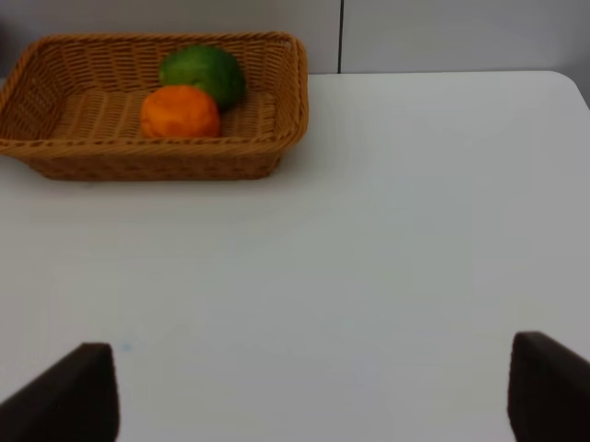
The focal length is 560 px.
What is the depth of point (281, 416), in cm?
39.5
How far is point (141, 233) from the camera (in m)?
0.512
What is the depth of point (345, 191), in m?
0.552
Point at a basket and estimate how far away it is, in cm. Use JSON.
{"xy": [75, 91], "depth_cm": 65.9}
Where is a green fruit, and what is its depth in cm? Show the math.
Pixel: (207, 68)
Edge pixels: (168, 56), (245, 89)
Size in pixels = √((245 − 168)² + (89 − 56)²) = 84 px
True size ≈ 8.8 cm
Distance = focal length × true size ÷ size in pixels = 560 × 8.8 ÷ 84 = 58.7 cm
